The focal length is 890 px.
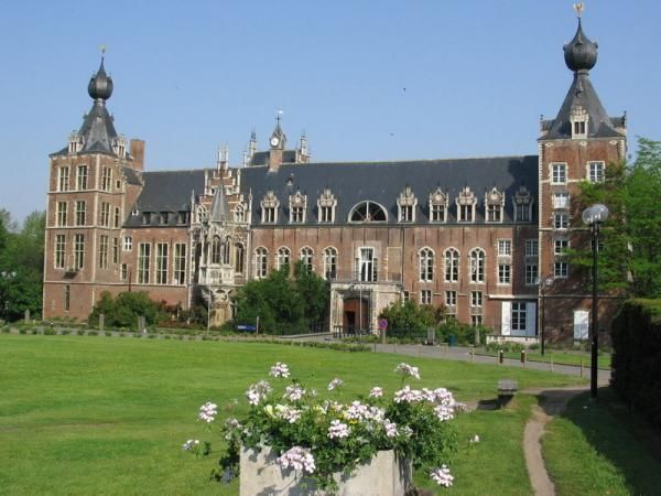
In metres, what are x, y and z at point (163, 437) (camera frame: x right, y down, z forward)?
(-3.18, 3.60, 16.94)

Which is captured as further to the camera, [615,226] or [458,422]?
[615,226]

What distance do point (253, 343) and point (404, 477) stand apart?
41.0m

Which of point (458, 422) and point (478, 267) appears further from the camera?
point (478, 267)

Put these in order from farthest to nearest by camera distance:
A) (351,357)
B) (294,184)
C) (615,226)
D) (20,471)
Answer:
(294,184) → (615,226) → (351,357) → (20,471)

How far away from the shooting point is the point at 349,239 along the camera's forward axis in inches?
2574

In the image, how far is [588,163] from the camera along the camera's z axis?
57312 mm

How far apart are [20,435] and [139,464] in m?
3.94

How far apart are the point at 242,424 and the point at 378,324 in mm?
50744

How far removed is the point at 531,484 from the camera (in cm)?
1331

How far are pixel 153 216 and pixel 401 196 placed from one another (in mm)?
21341

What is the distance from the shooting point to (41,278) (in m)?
77.9

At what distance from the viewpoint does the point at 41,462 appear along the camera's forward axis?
1462 cm

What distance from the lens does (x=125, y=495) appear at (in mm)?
12430

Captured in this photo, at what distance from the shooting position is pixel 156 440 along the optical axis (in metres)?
16.5

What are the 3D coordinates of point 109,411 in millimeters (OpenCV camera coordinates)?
(-5091, 3771, 20484)

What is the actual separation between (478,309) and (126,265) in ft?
96.9

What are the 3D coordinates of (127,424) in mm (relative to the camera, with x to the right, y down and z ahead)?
(-4271, 3715, 18672)

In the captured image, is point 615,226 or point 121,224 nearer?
point 615,226

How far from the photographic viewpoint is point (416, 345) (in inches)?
2114

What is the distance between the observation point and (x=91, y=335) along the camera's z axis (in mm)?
52969

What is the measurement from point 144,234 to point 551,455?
197 ft

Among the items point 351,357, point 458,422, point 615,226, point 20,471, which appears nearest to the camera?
point 20,471
